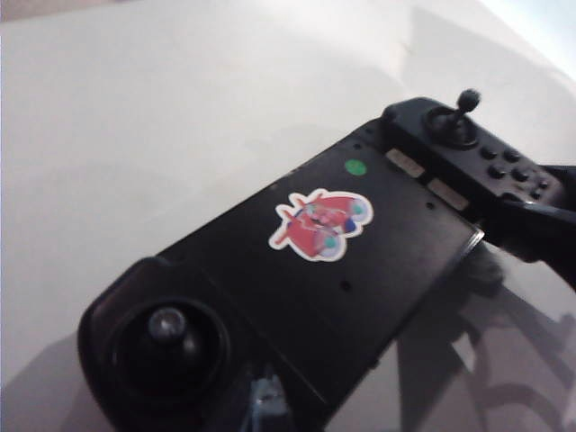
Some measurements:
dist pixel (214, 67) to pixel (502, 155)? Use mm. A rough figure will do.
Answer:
162 mm
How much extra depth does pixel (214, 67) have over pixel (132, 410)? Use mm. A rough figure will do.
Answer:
131 mm
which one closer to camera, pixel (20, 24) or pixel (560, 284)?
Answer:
Pixel (20, 24)
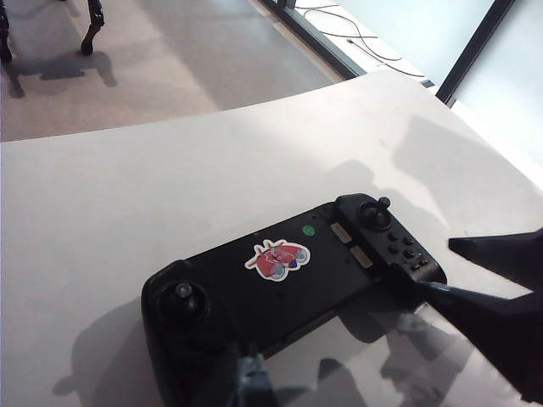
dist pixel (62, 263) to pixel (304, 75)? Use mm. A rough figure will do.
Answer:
1791 mm
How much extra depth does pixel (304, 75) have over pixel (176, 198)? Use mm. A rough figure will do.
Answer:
1570 mm
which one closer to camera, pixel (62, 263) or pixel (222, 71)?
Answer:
Pixel (62, 263)
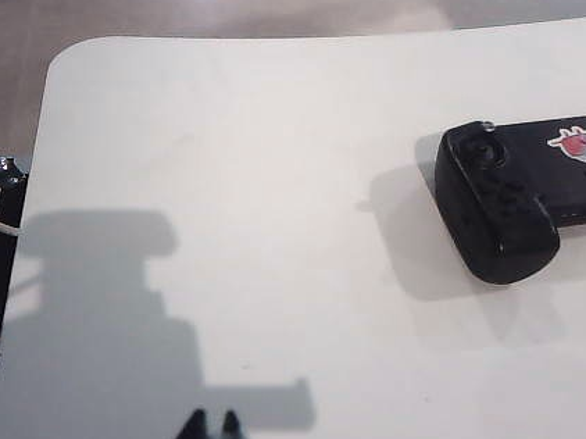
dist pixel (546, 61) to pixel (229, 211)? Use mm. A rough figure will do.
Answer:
306 mm
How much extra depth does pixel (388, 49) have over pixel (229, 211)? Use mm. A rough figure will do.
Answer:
128 mm
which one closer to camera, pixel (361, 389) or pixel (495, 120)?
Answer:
Pixel (361, 389)
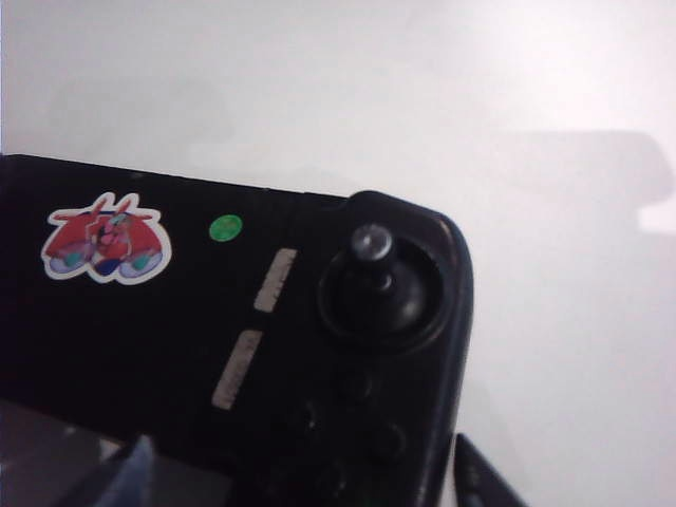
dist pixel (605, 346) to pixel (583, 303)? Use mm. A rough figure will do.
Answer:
14 mm
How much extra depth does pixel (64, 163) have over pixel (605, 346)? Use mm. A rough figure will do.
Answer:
36 mm
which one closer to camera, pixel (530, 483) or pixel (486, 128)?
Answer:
Pixel (530, 483)
